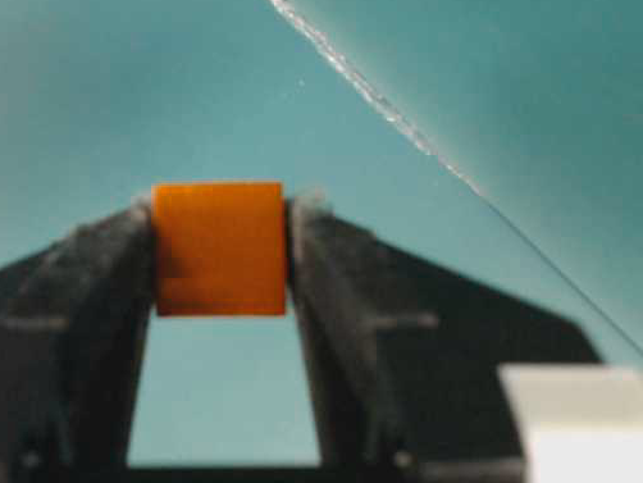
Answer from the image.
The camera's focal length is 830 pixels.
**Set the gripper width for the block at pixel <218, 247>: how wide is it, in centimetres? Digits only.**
2.2

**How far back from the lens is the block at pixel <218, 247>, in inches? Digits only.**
5.5

